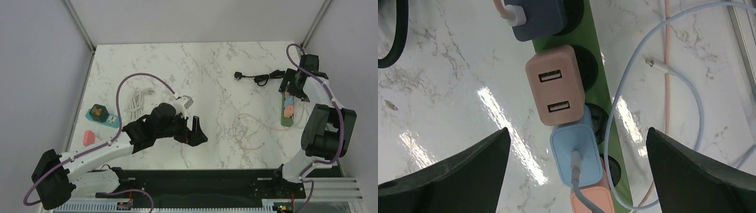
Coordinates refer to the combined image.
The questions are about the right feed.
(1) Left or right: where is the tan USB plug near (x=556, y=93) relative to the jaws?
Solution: Easy: left.
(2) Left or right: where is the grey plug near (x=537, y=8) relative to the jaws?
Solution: Easy: left.
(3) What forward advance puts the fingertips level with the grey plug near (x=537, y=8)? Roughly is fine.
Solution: The grey plug near (x=537, y=8) is 47 mm ahead.
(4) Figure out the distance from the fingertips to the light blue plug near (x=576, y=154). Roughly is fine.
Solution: The fingertips are 13 mm from the light blue plug near (x=576, y=154).
